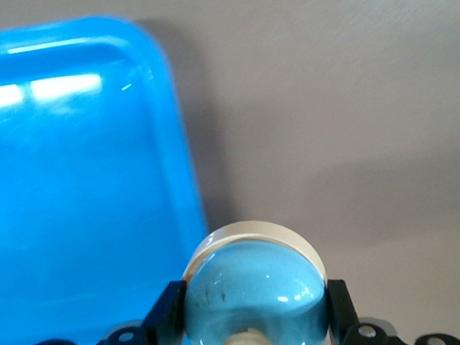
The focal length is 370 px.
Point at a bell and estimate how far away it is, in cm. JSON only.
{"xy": [254, 304], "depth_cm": 12.8}
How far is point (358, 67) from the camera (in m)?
0.239
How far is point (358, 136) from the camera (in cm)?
25.1
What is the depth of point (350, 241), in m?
0.272
